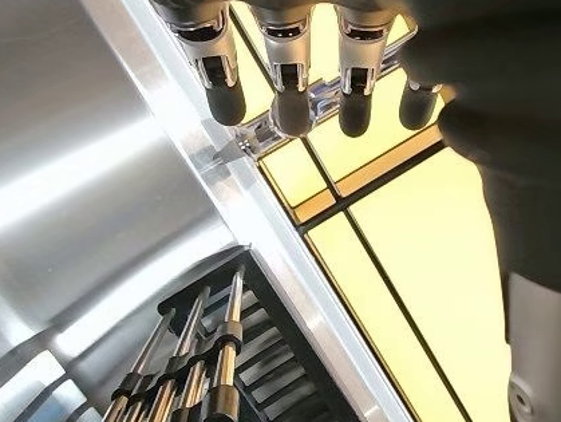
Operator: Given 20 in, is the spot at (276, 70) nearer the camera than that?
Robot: Yes.
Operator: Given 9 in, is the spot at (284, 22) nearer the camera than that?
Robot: Yes.
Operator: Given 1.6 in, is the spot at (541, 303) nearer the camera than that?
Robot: No.
